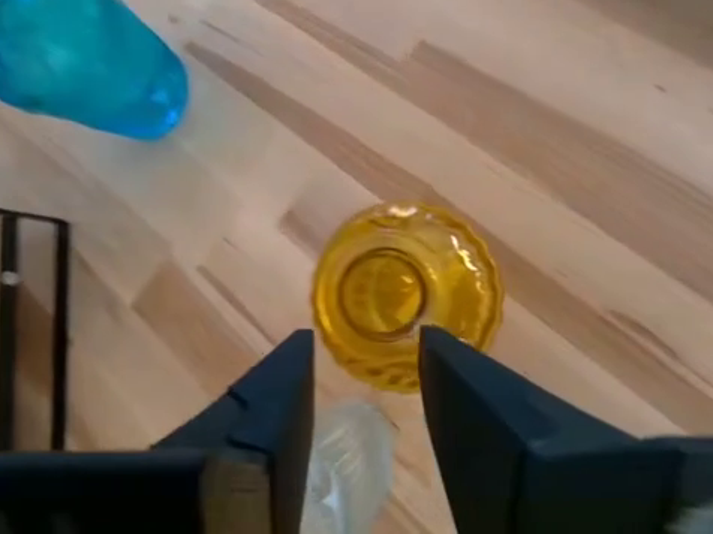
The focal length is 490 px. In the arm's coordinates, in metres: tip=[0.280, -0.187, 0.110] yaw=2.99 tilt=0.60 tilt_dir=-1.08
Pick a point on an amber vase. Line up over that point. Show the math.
Amber vase: at (403, 292)
Going straight down, the gripper lands at: (393, 342)
Gap right in the picture ≈ 0.003 m
Gap up in the picture ≈ 0.014 m
Picture right, in the arm's axes = (cos(yaw), sin(yaw)) = (cos(2.99), sin(2.99)) = (-0.989, 0.151)
Picture up, in the arm's axes = (-sin(yaw), cos(yaw)) = (-0.151, -0.989)
Move = gap right · picture right + gap up · picture up = 0.003 · (-0.989, 0.151) + 0.014 · (-0.151, -0.989) = (-0.005, -0.013) m
Goal = tip + move = (0.280, -0.187) + (-0.005, -0.013) = (0.275, -0.200) m
Distance to move = √((-0.005)² + (-0.013)²) = 0.014 m
Lined up to begin with (within 0.02 m)? 0.014 < 0.02, so yes
